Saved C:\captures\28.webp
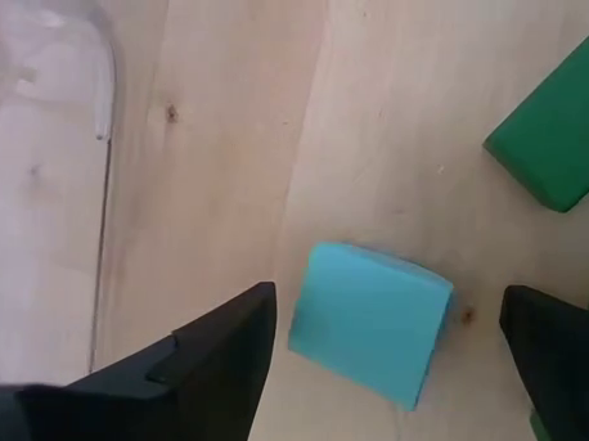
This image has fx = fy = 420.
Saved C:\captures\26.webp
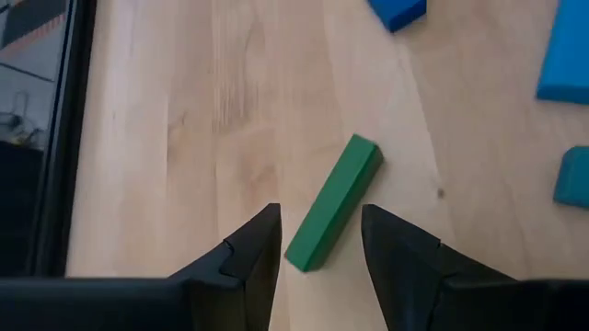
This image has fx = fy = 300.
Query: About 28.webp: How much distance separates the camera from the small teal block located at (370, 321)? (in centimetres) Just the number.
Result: 9.6
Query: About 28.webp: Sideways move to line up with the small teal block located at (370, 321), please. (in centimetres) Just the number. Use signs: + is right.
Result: -0.7
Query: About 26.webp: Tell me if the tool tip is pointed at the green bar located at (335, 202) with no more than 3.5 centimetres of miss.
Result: Yes.
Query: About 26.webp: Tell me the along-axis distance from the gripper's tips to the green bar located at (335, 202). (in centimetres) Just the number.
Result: 3.9
